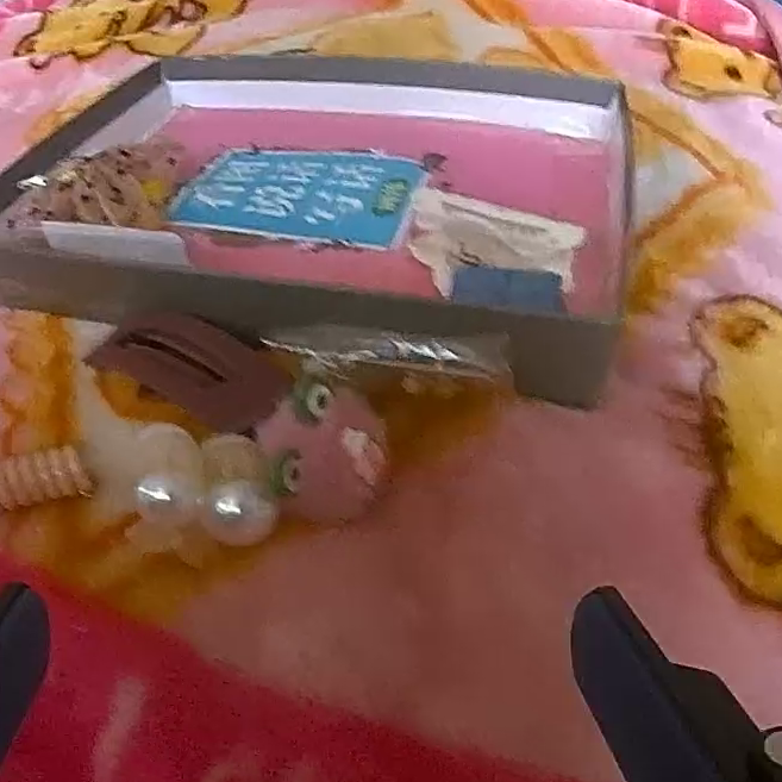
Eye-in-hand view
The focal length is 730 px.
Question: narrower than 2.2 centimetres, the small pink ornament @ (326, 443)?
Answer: no

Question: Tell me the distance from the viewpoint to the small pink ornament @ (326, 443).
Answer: about 8.3 inches

